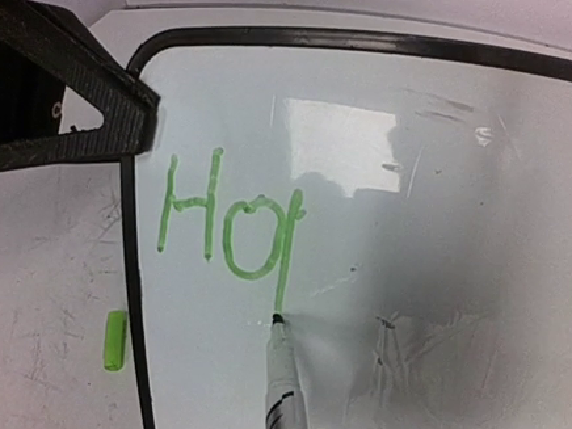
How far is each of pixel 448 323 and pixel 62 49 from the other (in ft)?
0.477

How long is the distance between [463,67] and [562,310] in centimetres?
7.7

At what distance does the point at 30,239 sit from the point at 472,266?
0.384 m

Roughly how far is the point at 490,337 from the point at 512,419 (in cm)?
3.6

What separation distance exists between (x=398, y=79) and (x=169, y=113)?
0.218ft

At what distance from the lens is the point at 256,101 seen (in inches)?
4.82

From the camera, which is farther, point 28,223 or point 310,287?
point 28,223

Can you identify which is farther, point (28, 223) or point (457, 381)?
point (28, 223)

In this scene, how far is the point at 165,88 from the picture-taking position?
129 millimetres

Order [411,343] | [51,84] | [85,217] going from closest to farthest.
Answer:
[411,343]
[51,84]
[85,217]

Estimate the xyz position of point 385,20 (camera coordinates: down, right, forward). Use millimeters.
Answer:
(-244, 123, 525)

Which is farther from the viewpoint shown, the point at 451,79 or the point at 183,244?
the point at 183,244

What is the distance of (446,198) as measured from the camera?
11.7 centimetres

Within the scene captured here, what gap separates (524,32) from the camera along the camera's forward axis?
0.481 meters

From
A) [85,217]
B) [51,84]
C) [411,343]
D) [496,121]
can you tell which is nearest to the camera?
[496,121]

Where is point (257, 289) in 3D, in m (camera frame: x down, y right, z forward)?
(0.023, -0.009, 0.138)

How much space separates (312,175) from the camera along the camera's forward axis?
124 millimetres

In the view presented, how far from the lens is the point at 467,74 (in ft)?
0.350

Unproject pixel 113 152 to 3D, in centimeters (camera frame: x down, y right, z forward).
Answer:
(-2.0, -5.4, 13.3)

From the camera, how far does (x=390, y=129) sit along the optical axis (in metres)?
0.116

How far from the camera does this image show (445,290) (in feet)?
0.406

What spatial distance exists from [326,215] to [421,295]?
1.43 inches

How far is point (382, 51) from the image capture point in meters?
0.110
